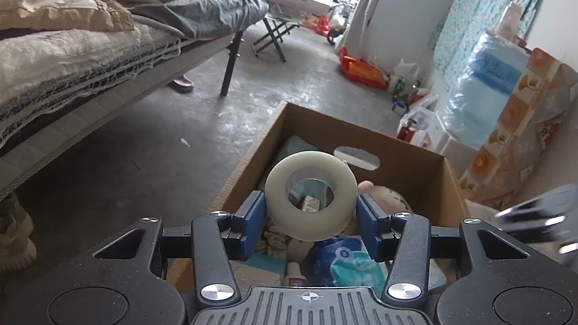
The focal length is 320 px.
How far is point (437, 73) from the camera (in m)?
2.11
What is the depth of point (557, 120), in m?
0.71
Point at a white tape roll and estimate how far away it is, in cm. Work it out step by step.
Location: (306, 165)
Edges: (265, 196), (356, 196)
Size in pixels = 356 - 265 = 91 px
Physical size: about 4.0 cm
Depth = focal length * physical size / size in pixels = 320 * 4.0 / 91 = 14.1 cm
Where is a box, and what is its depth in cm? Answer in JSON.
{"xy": [543, 94], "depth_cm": 69.8}
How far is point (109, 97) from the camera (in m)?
0.66
